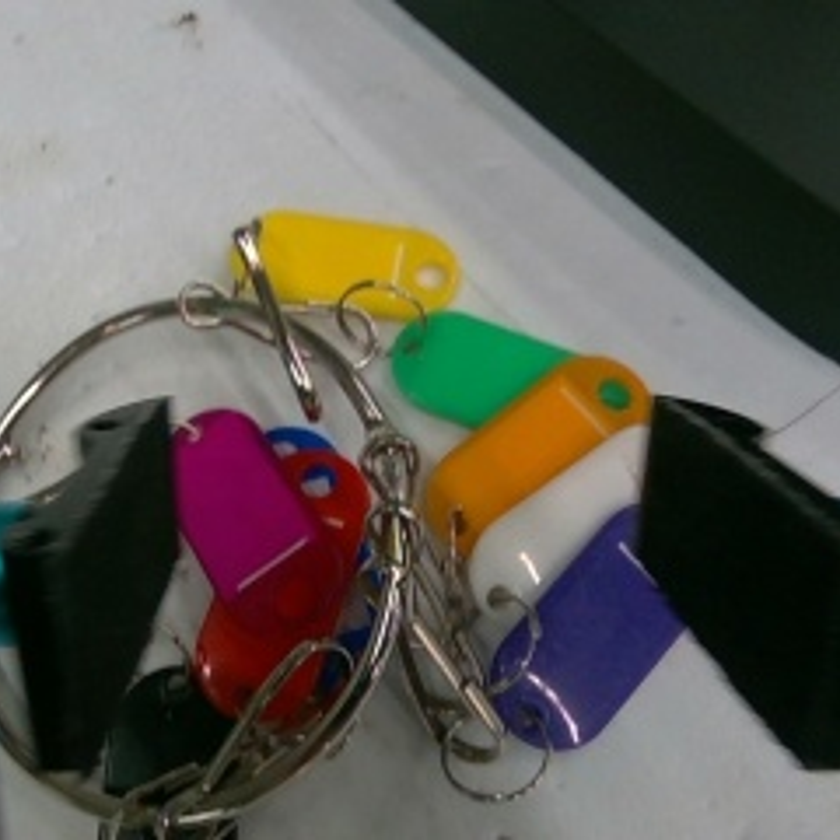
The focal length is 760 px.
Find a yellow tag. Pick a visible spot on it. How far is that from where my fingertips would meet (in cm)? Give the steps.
Where the fingertips would meet: pixel (388, 463), depth ~ 11.2 cm
Yellow tag: pixel (344, 260), depth ~ 15.9 cm
Forward = object depth - fingertip depth = 15.9 - 11.2 = 4.7 cm
Right of the fingertips ~ -0.5 cm
Down from the fingertips ~ -4.0 cm
Distance = sqrt(forward**2 + right**2 + down**2) = sqrt(4.7**2 + (-0.5)**2 + (-4.0)**2) = 6.2 cm
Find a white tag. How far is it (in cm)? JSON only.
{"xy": [547, 509], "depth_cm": 13.1}
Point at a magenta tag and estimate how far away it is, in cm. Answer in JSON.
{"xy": [239, 498], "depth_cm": 13.4}
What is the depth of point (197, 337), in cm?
15.8
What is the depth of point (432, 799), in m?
0.123
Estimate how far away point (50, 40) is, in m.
0.193
